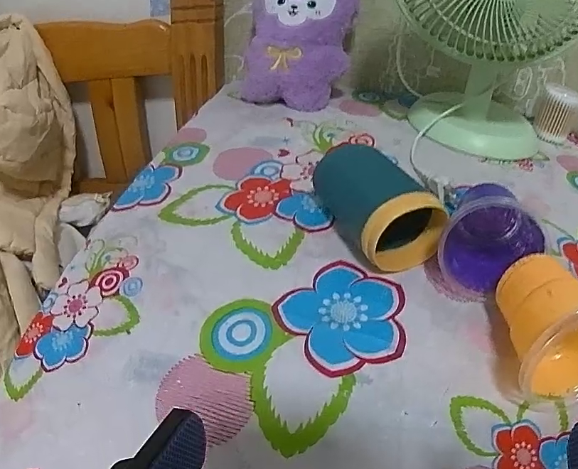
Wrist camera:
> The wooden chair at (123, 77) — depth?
~63.5 centimetres
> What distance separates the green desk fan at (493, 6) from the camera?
~33.8 centimetres
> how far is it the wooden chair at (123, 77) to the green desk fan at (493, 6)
~53.8 centimetres
